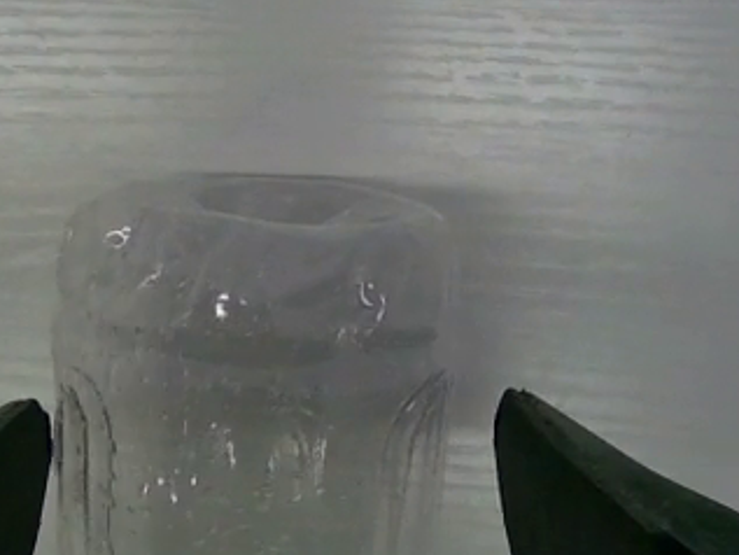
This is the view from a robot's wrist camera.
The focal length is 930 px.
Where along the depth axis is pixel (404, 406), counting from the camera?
It's about 192 millimetres away.
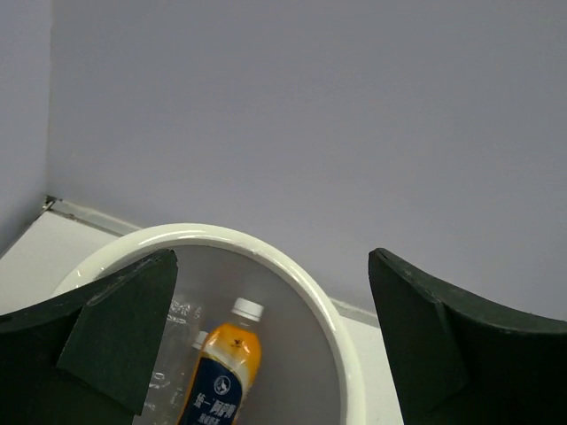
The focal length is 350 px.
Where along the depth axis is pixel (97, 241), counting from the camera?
It's about 603 millimetres away.
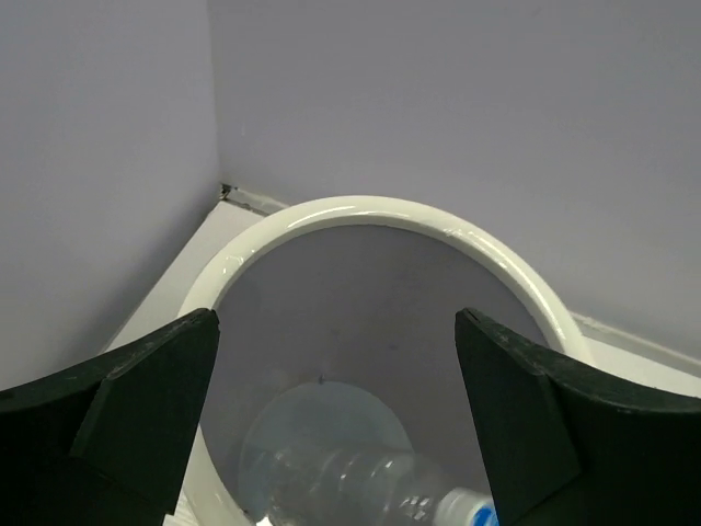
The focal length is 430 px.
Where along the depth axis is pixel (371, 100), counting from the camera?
It's about 509 millimetres away.
